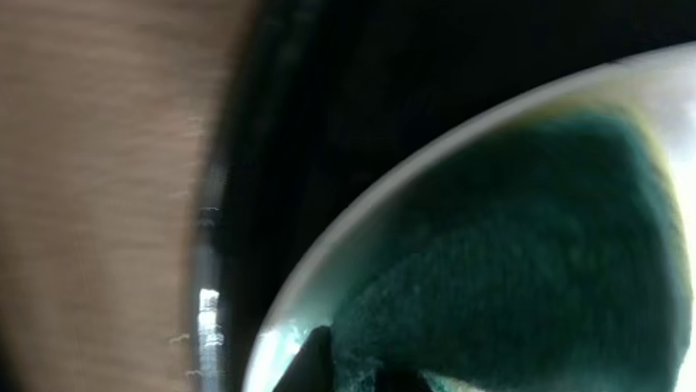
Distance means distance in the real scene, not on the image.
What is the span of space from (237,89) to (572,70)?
0.069 m

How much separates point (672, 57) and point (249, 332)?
11.3 centimetres

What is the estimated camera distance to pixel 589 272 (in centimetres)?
10.3

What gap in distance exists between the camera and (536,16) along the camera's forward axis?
3.56 inches

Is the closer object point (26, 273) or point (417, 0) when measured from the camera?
point (417, 0)

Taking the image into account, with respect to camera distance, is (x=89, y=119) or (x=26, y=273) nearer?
(x=89, y=119)

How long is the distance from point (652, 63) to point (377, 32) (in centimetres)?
5.6

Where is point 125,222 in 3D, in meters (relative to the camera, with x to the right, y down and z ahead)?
(-0.054, 0.006, 0.113)

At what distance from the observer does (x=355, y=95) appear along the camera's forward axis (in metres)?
0.096

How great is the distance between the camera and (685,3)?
88 millimetres

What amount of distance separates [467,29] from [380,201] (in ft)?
0.129

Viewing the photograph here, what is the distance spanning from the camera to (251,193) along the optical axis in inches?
4.14

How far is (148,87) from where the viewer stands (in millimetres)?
98

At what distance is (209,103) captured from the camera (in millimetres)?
99

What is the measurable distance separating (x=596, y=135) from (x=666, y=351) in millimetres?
61

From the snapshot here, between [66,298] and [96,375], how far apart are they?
0.091 feet

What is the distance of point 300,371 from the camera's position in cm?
7.3

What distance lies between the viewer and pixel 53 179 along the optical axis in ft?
0.360

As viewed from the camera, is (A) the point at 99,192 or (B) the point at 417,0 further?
(A) the point at 99,192

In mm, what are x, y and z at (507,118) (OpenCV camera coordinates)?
(34, -17, 99)

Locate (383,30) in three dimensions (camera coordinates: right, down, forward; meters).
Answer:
(0.007, -0.033, 0.091)
